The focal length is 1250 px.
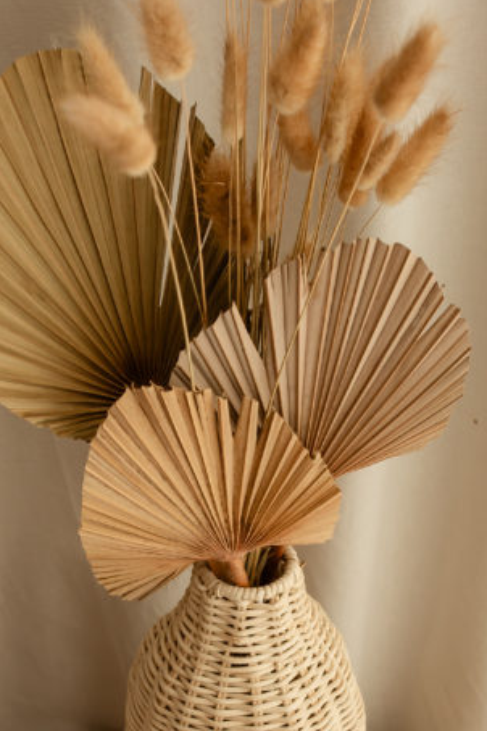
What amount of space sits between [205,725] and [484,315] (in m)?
0.40

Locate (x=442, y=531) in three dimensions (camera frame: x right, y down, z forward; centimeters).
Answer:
(18, 15, 111)

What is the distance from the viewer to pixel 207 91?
0.95 m

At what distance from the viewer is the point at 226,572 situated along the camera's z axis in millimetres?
830

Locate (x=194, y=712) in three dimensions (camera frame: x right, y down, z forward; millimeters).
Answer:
(-33, 232, 818)

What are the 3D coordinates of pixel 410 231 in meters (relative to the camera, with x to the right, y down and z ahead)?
(0.13, -0.10, 0.98)

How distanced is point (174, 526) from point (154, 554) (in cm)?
3

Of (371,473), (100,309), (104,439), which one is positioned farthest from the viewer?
(371,473)

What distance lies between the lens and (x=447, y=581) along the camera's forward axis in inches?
44.3

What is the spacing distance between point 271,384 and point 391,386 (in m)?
0.07

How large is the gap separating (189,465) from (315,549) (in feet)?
1.23

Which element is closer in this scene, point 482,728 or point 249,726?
point 249,726

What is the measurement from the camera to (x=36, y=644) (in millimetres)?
1203

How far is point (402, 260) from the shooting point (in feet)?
2.48

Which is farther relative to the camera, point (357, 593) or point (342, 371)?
point (357, 593)

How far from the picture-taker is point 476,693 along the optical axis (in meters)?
1.14

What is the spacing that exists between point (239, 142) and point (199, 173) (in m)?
0.10

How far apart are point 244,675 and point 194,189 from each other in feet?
1.02

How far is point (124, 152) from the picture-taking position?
2.08 ft

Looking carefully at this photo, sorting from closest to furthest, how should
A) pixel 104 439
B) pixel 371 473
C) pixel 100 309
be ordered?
pixel 104 439 → pixel 100 309 → pixel 371 473

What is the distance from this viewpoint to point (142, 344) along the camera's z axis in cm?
88

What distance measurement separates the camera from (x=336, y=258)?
29.8 inches
